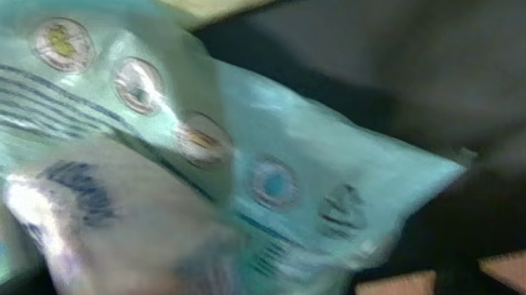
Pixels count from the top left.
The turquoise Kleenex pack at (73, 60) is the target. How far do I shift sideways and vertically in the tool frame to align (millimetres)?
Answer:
Left 39 millimetres / up 47 millimetres
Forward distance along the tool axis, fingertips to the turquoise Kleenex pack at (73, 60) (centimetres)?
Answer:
1.8 centimetres
